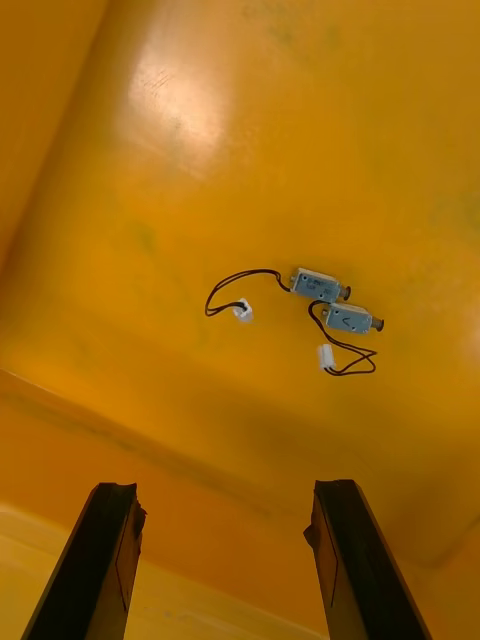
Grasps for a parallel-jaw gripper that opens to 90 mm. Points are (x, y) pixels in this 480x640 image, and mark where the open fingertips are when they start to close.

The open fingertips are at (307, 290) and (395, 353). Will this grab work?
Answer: No

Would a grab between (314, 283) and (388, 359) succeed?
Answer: No

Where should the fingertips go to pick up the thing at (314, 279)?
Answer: [[298, 326], [361, 269]]

